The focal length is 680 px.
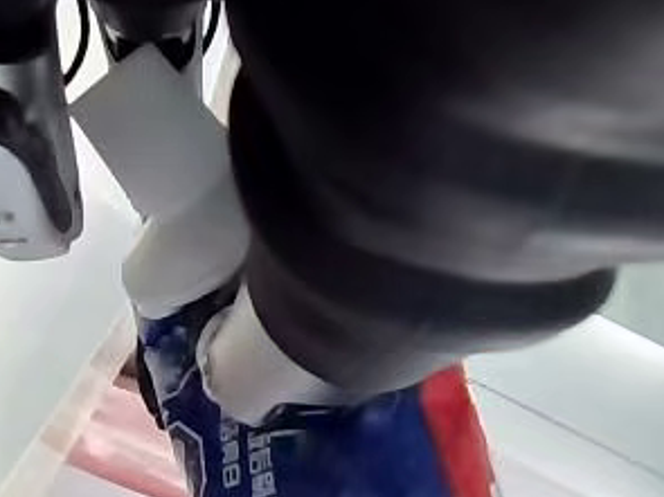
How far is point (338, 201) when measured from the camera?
63 mm

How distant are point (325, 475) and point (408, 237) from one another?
42mm

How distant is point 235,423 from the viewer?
98mm

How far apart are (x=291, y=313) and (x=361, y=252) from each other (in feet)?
0.052

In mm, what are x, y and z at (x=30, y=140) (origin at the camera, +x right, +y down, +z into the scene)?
(-44, -16, 96)

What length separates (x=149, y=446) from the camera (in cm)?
104.8

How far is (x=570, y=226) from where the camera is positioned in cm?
6.1

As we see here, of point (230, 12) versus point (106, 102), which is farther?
point (106, 102)

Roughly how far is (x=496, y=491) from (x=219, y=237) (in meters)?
0.059

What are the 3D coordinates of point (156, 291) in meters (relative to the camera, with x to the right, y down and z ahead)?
(-0.030, 0.008, 0.115)

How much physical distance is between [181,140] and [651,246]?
0.254ft

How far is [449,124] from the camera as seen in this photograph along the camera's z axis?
0.179ft

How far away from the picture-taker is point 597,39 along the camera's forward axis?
0.161ft

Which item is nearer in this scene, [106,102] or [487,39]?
[487,39]

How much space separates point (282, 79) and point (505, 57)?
0.060 feet

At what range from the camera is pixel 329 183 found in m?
0.062

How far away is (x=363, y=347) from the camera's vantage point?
0.078 m

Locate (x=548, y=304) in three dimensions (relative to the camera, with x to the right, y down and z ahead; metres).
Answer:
(0.022, 0.006, 0.072)

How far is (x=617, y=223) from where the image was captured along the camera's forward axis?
6.1cm
